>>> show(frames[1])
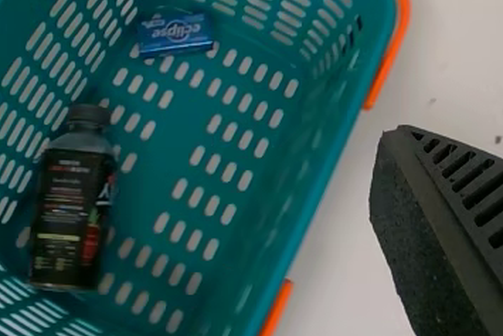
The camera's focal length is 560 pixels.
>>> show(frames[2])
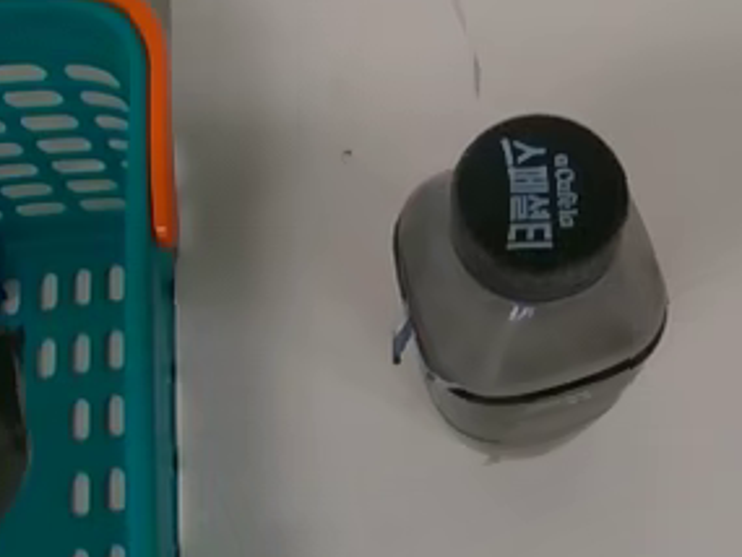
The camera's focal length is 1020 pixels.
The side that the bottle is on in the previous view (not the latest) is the left.
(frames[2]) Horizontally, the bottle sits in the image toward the right.
